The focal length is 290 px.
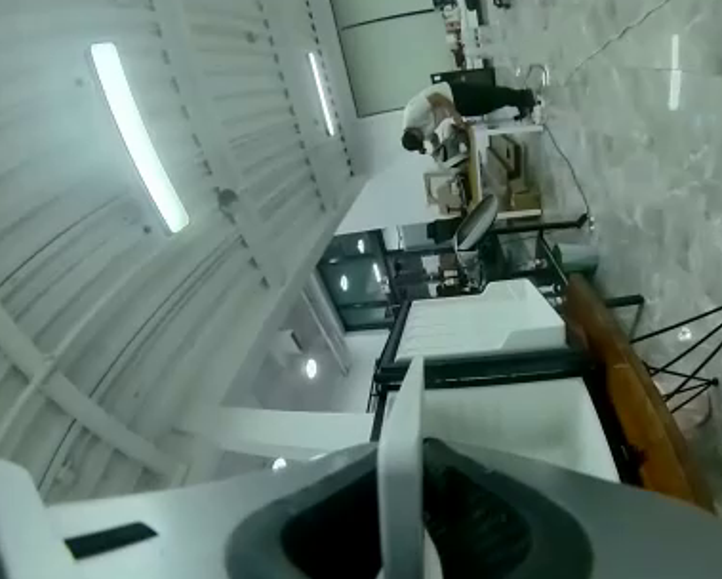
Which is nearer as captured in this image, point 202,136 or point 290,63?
point 202,136

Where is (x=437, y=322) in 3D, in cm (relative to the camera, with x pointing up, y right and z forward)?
(-9.1, 20.7, 76.5)

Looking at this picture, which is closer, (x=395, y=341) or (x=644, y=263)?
(x=395, y=341)

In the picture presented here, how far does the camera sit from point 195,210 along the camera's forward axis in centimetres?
223.7

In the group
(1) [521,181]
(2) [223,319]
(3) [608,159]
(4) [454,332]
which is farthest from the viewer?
(1) [521,181]

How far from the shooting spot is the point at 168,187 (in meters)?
1.607

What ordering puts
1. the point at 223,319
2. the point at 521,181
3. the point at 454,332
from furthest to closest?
the point at 521,181
the point at 223,319
the point at 454,332

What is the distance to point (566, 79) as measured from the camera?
1601 millimetres

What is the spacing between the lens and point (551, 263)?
1.741 m

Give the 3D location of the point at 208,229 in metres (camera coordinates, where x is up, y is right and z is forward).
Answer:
(0.507, -1.292, 2.364)

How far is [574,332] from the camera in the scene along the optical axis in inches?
21.47

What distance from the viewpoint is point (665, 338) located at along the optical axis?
0.924m

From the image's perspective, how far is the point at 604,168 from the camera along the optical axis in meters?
1.376

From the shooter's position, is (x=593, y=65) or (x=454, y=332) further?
(x=593, y=65)

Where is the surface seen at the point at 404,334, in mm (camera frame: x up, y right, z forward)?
(-119, 115, 754)

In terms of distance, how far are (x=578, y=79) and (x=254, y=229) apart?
2.974 metres

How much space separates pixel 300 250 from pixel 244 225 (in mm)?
910

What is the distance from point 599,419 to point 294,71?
4827 mm

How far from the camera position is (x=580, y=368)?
0.478 meters

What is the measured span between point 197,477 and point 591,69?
3.635 m

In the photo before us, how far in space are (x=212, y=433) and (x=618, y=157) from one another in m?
3.027

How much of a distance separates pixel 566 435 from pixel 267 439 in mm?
1545

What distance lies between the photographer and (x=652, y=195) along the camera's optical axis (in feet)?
3.144
